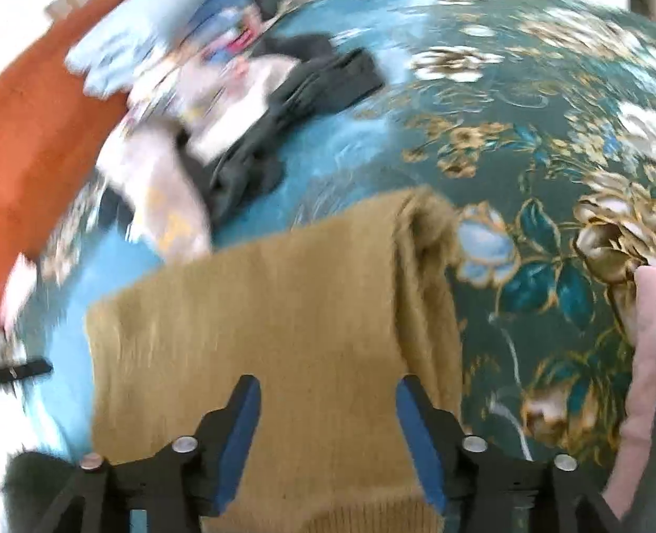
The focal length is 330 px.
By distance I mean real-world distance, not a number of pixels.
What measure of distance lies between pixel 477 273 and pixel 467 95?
20.5 centimetres

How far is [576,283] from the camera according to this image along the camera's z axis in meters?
0.163

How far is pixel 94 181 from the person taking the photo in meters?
0.814

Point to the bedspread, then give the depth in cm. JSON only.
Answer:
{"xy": [565, 148], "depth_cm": 20.6}

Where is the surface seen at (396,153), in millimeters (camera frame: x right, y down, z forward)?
(62, -104, 283)

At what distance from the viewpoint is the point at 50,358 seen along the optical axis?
1.578 feet

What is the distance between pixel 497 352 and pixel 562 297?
0.057 m

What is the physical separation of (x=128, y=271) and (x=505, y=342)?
48.8 centimetres

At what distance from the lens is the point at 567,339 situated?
0.151 meters

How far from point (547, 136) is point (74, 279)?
831 mm

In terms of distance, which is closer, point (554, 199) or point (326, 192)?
point (554, 199)

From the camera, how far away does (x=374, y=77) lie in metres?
0.358

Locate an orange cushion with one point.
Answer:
(1, 170)

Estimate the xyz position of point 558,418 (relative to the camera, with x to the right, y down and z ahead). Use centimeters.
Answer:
(13.1, 8.1, 13.4)

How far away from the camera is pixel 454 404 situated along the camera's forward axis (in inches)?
6.27

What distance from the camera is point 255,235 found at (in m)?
0.314

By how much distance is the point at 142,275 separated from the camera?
0.401 m

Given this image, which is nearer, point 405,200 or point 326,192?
point 405,200

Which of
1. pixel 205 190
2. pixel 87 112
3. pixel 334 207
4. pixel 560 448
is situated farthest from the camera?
pixel 87 112
